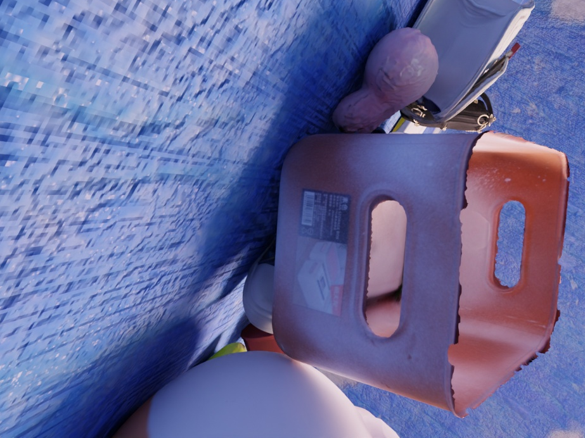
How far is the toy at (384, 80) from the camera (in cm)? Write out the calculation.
Edge pixels: (418, 29), (349, 132)
Physical size ≈ 10.3 cm
Size in the image = √((418 − 349)² + (132 − 29)²) = 124 px
Focal length ≈ 580 px
Depth = focal length × physical size / size in the image = 580 × 10.3 / 124 = 48.2 cm
